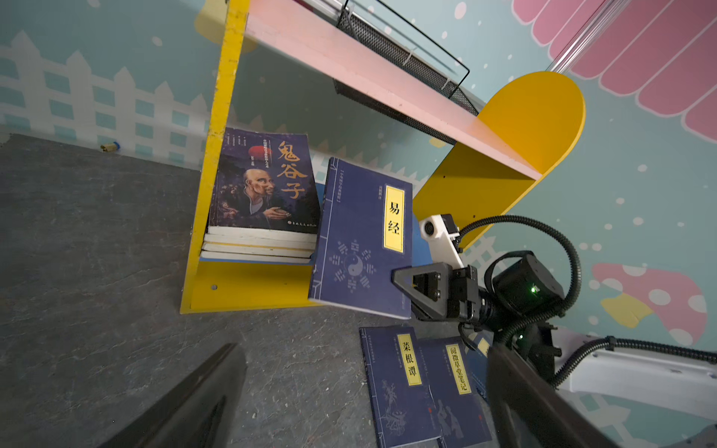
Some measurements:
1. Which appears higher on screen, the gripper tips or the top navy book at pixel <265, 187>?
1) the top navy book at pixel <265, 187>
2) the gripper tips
1
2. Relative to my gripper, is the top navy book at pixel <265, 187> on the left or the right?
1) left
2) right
1
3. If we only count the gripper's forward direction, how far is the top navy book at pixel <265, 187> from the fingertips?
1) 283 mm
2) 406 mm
1
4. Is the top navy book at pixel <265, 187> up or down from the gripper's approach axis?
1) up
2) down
2
